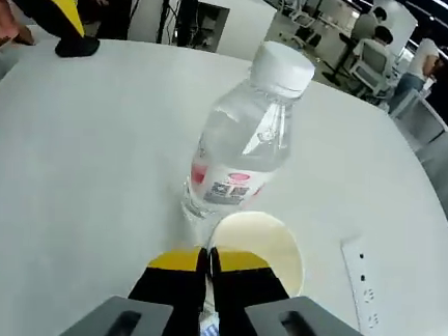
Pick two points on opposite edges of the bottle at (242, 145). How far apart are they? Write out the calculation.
Physical size ≈ 5.7 cm
Edges: (202, 131), (284, 161)
Apparent size = sqrt((284 - 202)^2 + (161 - 131)^2) = 87 px
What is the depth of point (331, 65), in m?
3.205
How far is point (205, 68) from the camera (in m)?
0.441
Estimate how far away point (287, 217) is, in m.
0.253
